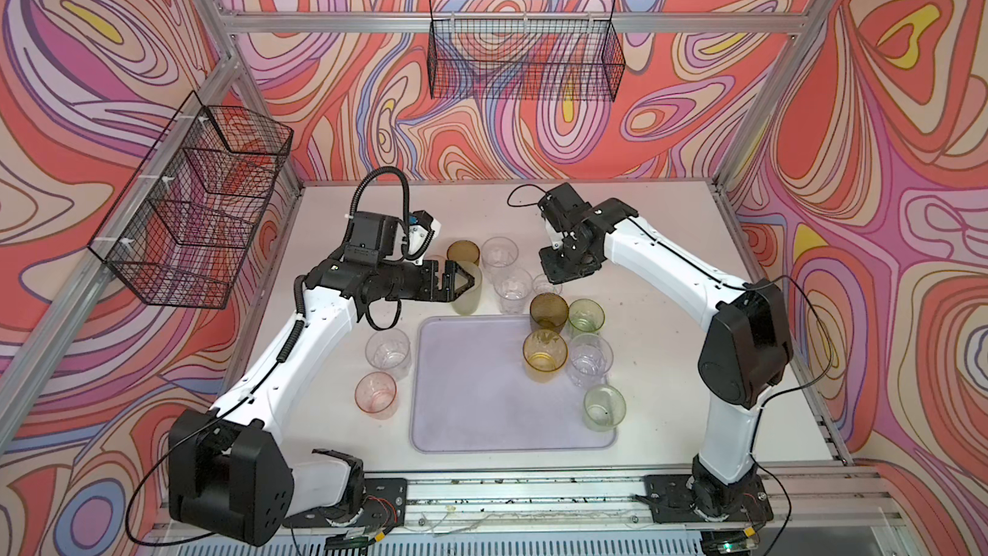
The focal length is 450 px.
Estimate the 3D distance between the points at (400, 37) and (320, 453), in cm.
80.3
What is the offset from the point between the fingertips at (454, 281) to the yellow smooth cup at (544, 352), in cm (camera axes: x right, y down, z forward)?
17.5, 15.9, 11.3
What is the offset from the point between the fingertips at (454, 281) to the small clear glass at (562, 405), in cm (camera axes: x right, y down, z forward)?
20.2, 24.6, 5.6
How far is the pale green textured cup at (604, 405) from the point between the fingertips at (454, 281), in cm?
37.2
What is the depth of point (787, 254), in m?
1.00
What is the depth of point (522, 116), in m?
1.12
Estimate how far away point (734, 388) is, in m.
0.51
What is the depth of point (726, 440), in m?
0.60
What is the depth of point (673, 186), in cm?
124.3
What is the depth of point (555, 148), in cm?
119.9
